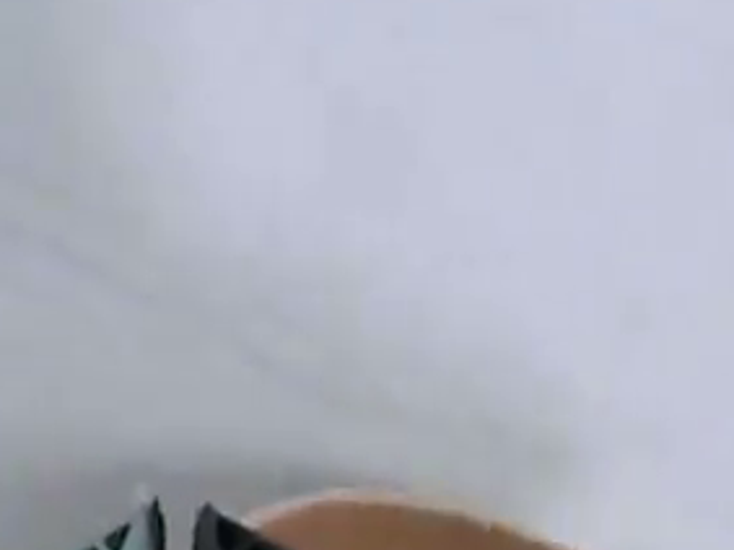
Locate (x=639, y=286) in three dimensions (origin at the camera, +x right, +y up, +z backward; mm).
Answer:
(34, -2, -154)

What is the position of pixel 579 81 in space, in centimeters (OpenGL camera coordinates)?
(2.5, 2.3, -14.7)

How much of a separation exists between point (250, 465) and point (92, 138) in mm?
48

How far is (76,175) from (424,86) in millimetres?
45

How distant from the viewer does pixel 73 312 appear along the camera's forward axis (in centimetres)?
15.0

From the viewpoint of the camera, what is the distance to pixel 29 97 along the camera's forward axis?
143mm

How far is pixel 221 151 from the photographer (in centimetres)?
14.6

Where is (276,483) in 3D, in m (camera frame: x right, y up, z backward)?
(-0.012, -0.028, -0.158)

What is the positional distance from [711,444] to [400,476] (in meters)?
0.041

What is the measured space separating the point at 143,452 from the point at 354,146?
50mm

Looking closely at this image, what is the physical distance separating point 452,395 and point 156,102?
0.054 m

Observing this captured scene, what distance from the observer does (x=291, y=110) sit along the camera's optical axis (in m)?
0.146

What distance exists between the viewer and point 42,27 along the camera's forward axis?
14.1 centimetres

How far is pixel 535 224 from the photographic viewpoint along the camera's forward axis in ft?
0.496

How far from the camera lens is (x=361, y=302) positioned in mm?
152

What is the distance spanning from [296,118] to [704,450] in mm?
69

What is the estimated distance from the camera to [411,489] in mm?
158

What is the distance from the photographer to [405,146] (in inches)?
5.82
